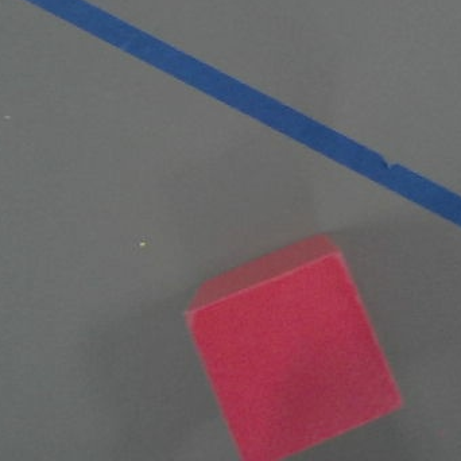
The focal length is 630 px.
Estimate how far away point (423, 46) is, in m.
0.227
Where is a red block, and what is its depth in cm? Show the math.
Pixel: (298, 372)
Edges: (212, 382), (367, 318)
Span in pixels = √((367 − 212)² + (382 − 318)²) = 168 px
Actual span ≈ 4.8 cm
Distance from the camera = focal length × actual span / span in pixels = 630 × 4.8 / 168 = 18.0 cm
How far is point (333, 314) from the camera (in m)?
0.177
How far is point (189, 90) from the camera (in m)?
0.230
